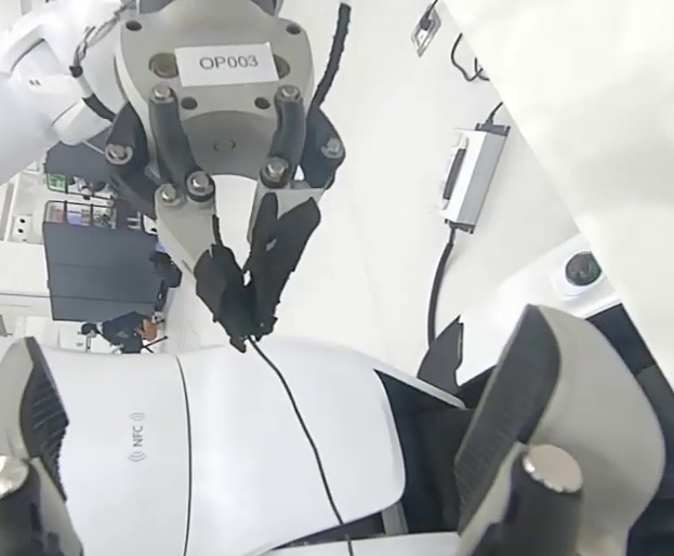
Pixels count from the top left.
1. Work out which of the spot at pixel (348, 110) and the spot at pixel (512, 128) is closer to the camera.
the spot at pixel (512, 128)
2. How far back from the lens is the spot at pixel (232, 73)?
174 mm
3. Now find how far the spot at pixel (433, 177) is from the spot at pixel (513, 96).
1214 mm
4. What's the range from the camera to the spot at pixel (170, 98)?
156 mm
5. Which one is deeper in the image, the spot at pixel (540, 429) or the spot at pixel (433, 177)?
the spot at pixel (433, 177)
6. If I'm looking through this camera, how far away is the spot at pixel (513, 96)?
460 mm
